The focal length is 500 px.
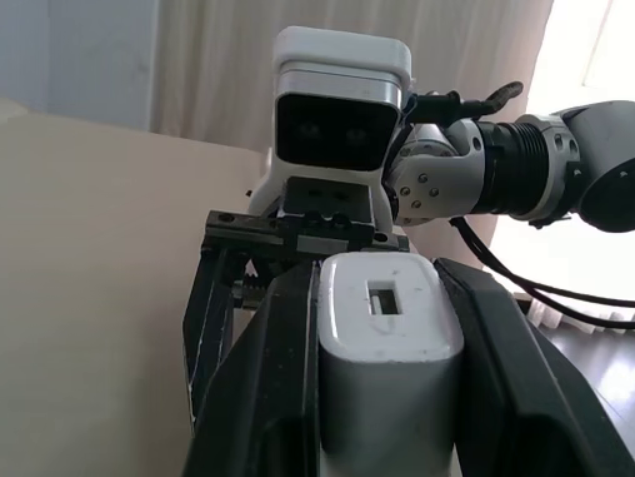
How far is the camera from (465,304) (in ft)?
0.251

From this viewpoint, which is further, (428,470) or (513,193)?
(513,193)

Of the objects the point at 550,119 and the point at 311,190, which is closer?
the point at 311,190

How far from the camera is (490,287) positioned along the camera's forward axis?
0.262ft

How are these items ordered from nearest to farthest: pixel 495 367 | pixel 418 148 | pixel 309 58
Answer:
pixel 495 367 < pixel 309 58 < pixel 418 148

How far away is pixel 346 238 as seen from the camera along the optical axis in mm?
183

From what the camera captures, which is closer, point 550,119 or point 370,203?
point 370,203

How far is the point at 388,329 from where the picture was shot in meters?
0.074

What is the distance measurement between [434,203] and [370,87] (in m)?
0.131

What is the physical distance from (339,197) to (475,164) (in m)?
0.107

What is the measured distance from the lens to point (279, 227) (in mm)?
183

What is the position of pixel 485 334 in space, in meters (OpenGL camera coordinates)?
(0.023, -0.013, -0.068)

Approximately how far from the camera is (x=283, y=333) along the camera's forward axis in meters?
0.070

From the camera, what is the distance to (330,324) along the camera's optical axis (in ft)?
0.246

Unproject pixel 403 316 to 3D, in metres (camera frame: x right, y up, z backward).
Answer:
(0.013, -0.012, -0.077)

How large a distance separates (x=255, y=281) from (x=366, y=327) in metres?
0.125

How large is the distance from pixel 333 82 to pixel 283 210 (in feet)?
0.172

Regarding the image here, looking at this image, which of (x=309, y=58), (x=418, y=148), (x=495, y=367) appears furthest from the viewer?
(x=418, y=148)

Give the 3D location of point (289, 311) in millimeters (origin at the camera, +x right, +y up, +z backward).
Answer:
(-4, -11, -76)

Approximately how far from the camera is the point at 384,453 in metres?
0.075

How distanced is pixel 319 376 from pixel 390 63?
0.115 m

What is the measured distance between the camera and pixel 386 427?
0.237 ft
